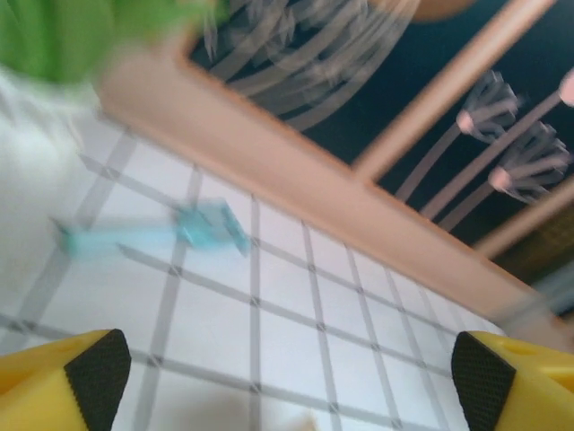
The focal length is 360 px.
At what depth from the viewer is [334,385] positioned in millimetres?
403

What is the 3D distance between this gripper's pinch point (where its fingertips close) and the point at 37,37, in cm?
15.1

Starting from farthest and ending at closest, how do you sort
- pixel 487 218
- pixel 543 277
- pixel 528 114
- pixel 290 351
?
pixel 543 277
pixel 487 218
pixel 528 114
pixel 290 351

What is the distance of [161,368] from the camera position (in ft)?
0.969

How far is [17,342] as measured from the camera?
0.245m

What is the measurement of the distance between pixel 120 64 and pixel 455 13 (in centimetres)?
44.1

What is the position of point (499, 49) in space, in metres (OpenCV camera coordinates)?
(0.296, -0.232, 0.487)

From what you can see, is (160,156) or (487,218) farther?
(487,218)

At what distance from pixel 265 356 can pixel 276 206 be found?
274 millimetres

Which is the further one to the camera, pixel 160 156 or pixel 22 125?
pixel 160 156

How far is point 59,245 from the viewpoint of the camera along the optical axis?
0.310 meters

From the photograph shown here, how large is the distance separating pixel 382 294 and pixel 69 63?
568 mm

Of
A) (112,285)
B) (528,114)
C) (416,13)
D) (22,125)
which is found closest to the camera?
(22,125)

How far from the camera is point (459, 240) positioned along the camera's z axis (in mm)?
721

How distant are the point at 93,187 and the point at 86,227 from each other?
0.199 ft

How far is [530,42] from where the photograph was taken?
48.6 centimetres

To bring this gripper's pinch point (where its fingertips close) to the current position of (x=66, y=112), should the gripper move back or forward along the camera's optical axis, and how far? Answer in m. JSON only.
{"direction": "forward", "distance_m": 0.075}

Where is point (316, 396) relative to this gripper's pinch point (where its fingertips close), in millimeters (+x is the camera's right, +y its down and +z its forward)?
(31, 156, 282)

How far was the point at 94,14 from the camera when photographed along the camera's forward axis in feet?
0.475

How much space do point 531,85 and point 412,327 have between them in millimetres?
420

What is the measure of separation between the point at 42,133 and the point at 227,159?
393 millimetres

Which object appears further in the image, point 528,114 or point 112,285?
point 528,114

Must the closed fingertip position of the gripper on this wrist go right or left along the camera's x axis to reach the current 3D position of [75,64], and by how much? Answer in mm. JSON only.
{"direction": "left", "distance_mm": 92}

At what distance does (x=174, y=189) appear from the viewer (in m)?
0.460

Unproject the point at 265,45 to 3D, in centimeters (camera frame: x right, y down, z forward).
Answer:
(-2.5, -22.6, 46.3)

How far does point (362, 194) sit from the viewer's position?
62.1 centimetres

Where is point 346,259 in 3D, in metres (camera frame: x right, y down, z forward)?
(0.107, 0.073, 0.618)
